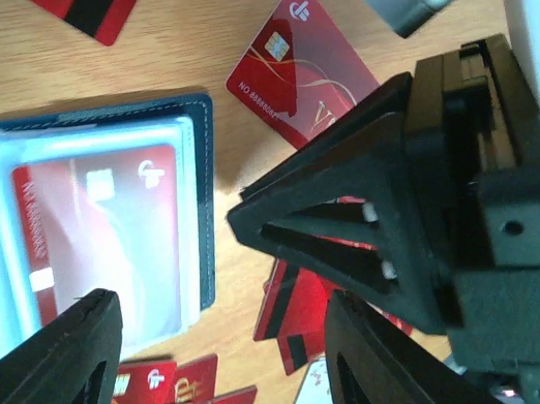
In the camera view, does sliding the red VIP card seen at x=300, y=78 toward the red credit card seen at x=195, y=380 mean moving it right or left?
Left.
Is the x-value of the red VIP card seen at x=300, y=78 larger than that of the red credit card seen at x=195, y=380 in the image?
Yes.
